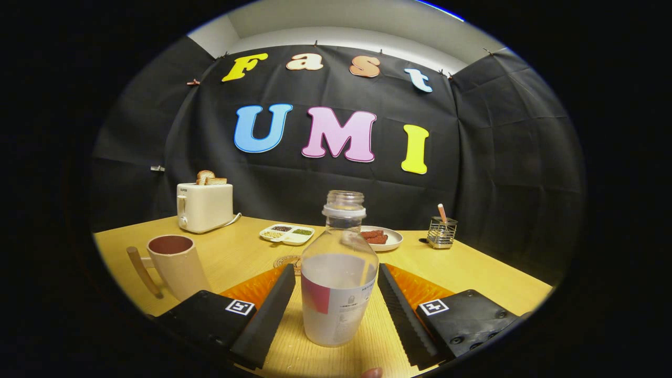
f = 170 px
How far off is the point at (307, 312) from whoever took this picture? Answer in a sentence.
I'd estimate 12.4 cm.
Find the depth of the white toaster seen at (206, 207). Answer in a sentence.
It's about 41.0 cm away.
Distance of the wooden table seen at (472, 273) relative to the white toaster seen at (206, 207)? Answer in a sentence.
They're about 75.9 cm apart.
